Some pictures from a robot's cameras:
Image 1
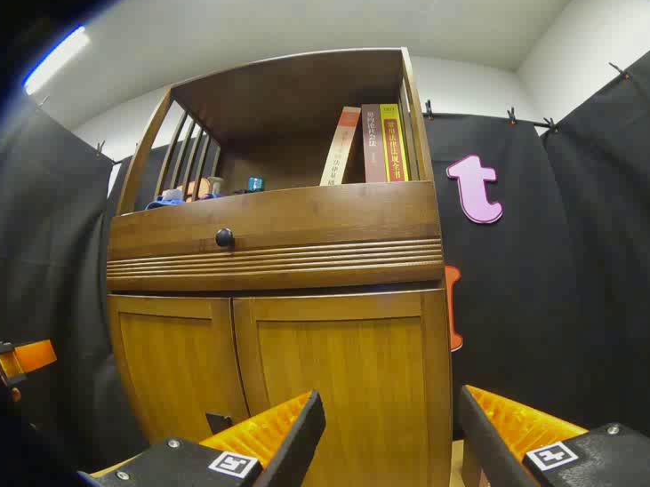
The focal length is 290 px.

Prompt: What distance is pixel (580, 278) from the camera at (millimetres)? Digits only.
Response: 749

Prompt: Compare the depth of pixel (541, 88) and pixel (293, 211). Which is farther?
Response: pixel (541, 88)

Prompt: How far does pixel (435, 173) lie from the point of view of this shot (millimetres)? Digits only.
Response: 985

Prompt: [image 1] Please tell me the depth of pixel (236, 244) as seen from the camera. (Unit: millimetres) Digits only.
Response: 397

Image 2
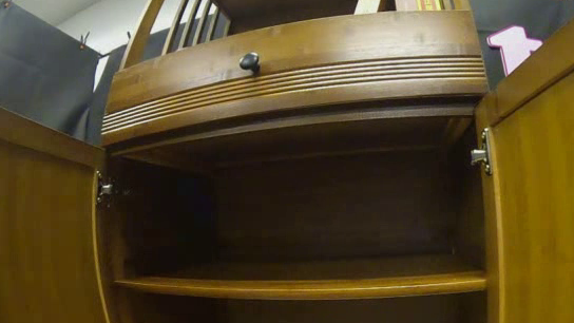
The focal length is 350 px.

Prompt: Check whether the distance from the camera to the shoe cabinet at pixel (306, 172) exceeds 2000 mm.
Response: no

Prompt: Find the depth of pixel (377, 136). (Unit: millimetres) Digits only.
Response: 542

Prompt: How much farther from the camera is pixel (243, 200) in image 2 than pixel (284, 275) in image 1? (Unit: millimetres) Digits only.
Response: 490

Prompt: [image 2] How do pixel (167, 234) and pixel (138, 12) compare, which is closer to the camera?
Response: pixel (167, 234)

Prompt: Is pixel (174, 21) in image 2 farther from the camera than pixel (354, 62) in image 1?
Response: yes

